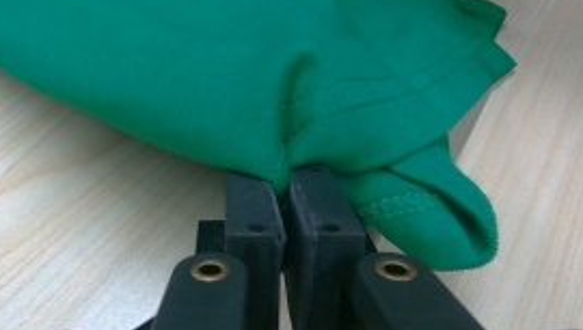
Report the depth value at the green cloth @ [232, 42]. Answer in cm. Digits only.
15.1

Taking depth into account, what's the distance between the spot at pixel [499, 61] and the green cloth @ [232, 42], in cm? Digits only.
12.2

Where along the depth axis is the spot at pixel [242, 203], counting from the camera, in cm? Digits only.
9.0

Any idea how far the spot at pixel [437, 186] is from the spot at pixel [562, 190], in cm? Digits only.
8.0

